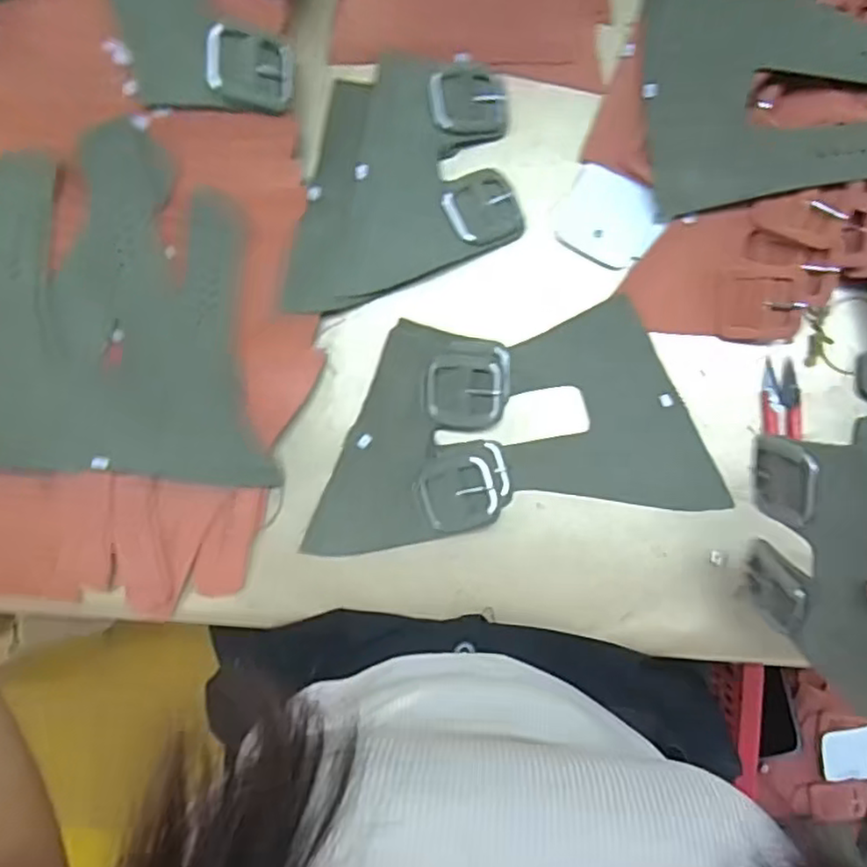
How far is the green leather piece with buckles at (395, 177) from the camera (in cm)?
42.1
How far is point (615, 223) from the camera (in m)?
0.435
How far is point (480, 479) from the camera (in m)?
0.414
